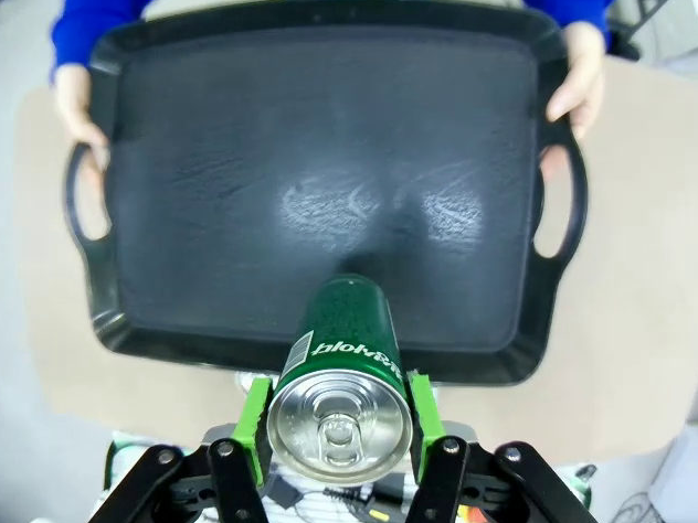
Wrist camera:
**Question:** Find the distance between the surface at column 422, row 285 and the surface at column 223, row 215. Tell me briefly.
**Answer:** My estimate is 6.9 inches.

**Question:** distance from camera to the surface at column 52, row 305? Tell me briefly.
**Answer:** 21.9 inches from the camera.

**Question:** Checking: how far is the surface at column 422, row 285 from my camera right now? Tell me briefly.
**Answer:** Somewhere near 12.7 inches.

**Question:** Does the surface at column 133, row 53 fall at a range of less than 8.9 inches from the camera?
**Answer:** No

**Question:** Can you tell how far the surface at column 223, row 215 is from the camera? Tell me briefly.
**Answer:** Somewhere near 12.9 inches.

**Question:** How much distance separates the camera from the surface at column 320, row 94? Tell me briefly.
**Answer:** 12.0 inches.

